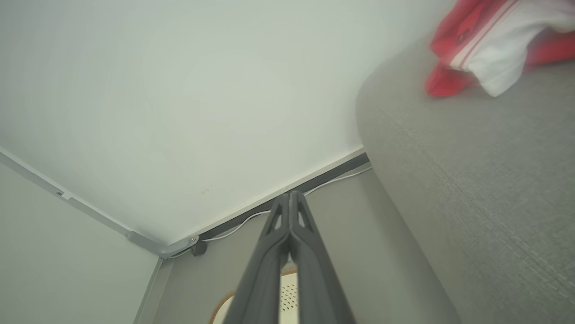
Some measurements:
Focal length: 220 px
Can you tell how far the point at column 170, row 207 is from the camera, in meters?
Approximately 0.867 meters.
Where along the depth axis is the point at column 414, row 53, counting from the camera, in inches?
The point at column 414, row 53 sits about 14.6 inches away.
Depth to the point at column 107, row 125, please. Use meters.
Around 0.635 meters.
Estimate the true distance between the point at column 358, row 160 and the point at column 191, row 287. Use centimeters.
About 79.1 centimeters.
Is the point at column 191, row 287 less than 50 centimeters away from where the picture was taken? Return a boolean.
false
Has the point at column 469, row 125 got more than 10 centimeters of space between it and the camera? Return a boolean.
true
